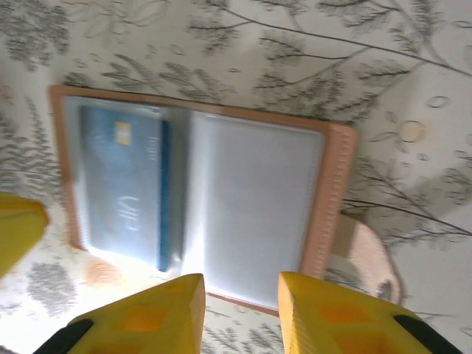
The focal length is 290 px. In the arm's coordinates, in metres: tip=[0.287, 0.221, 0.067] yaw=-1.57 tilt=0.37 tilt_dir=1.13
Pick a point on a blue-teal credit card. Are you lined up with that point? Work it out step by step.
Blue-teal credit card: at (125, 156)
Going straight down, the gripper lands at: (273, 225)
Error right in the image ~ -0.075 m
Error up in the image ~ 0.030 m
Image right, in the arm's axes = (cos(yaw), sin(yaw)) = (cos(-1.57), sin(-1.57)) = (0.001, -1.000)
Image up, in the arm's axes = (-sin(yaw), cos(yaw)) = (1.000, 0.001)
Move = error right * image right + error up * image up = -0.075 * (0.001, -1.000) + 0.030 * (1.000, 0.001) = (0.030, 0.075) m
Goal = tip + move = (0.287, 0.221) + (0.030, 0.075) = (0.317, 0.296) m
Length of the move = sqrt(0.030**2 + 0.075**2) = 0.081 m
Lined up (within 0.02 m)? 0.081 >= 0.02, so no
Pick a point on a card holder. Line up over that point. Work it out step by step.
Card holder: at (258, 178)
Going straight down, the gripper lands at: (273, 225)
Error right in the image ~ -0.007 m
Error up in the image ~ 0.022 m
Image right, in the arm's axes = (cos(yaw), sin(yaw)) = (cos(-1.57), sin(-1.57)) = (0.001, -1.000)
Image up, in the arm's axes = (-sin(yaw), cos(yaw)) = (1.000, 0.001)
Move = error right * image right + error up * image up = -0.007 * (0.001, -1.000) + 0.022 * (1.000, 0.001) = (0.022, 0.007) m
Goal = tip + move = (0.287, 0.221) + (0.022, 0.007) = (0.309, 0.228) m
Length of the move = sqrt(0.022**2 + 0.007**2) = 0.023 m
Lined up to begin with (within 0.02 m)? 0.023 >= 0.02, so no
